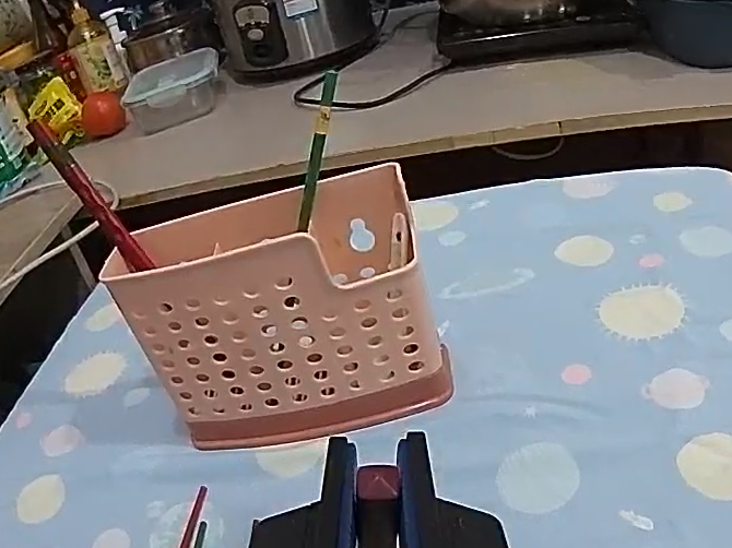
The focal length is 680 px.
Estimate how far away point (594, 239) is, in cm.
54.5
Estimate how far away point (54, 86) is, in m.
1.05
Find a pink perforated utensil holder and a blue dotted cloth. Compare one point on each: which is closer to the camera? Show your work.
Pink perforated utensil holder: pixel (273, 334), depth ≈ 39.8 cm
Blue dotted cloth: pixel (680, 438), depth ≈ 35.9 cm
Depths: 35.9 < 39.8
Answer: blue dotted cloth
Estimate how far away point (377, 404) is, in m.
0.43
